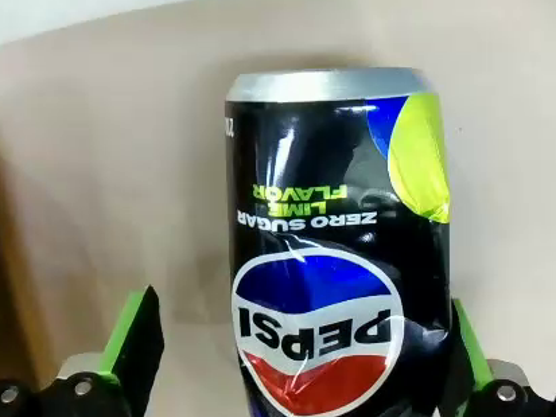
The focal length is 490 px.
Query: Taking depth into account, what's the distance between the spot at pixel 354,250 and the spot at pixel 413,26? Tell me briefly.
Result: roughly 7.5 cm
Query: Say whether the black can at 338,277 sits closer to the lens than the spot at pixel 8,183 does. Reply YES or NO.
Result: YES
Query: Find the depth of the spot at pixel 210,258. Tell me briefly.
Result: Roughly 15.4 cm from the viewpoint.
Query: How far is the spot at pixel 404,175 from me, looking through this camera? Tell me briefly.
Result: The spot at pixel 404,175 sits about 10.3 cm away.
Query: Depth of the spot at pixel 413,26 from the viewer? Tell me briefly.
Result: Depth: 13.6 cm.
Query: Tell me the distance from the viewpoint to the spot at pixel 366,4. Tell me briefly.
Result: 13.5 cm from the camera.
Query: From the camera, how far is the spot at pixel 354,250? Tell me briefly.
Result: Somewhere near 10.5 cm.
